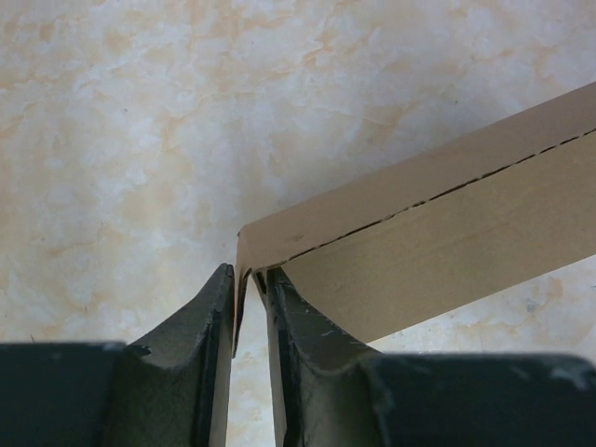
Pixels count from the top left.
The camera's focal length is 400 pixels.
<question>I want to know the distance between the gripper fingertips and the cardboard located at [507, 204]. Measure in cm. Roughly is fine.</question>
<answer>11</answer>
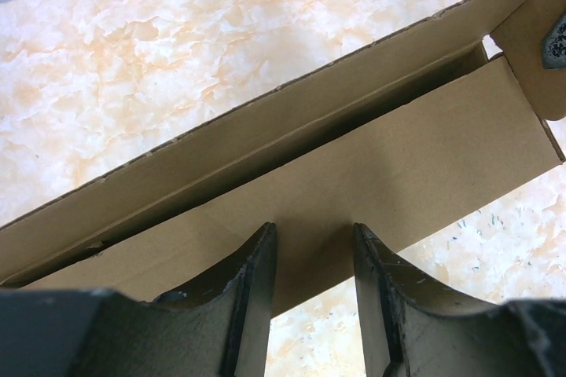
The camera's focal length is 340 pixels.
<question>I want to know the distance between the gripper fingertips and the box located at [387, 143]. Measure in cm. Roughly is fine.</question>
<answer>5</answer>
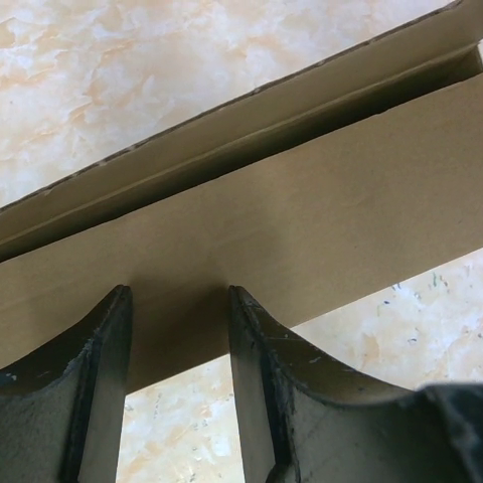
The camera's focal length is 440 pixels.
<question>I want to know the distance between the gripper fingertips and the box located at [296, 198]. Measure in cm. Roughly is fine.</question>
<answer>5</answer>
